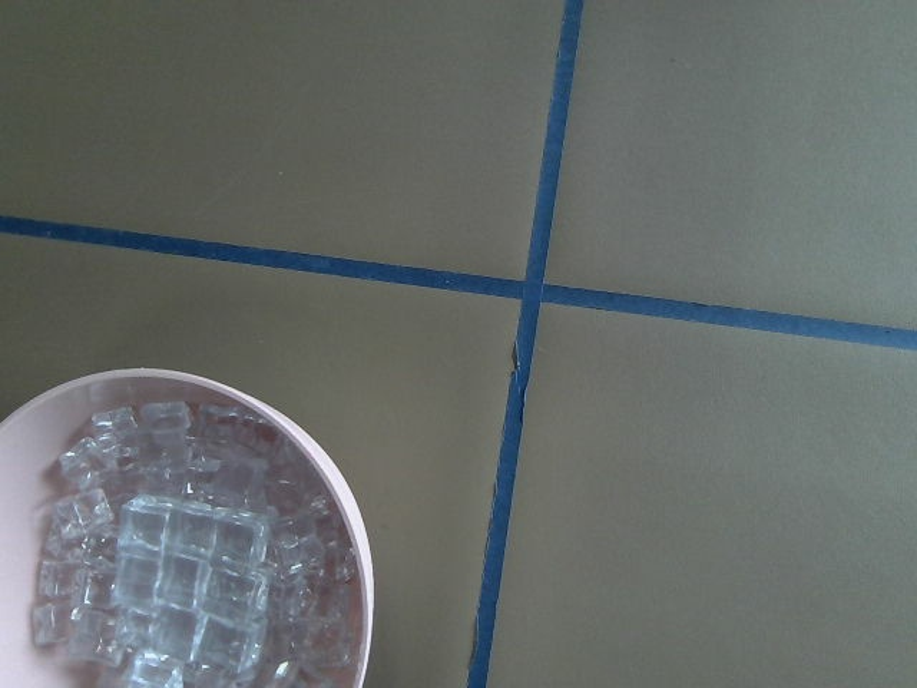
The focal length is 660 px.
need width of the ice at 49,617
19 mm
